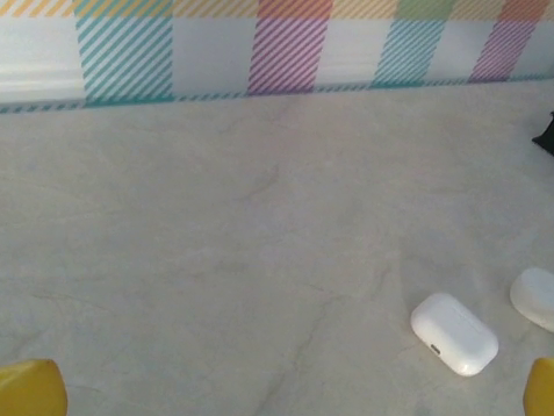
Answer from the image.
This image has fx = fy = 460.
the oval case at pixel [552, 300] camera depth (mm): 342
the oblong case at pixel [454, 334] camera depth (mm): 311
the point at [415, 133] camera depth (mm): 523
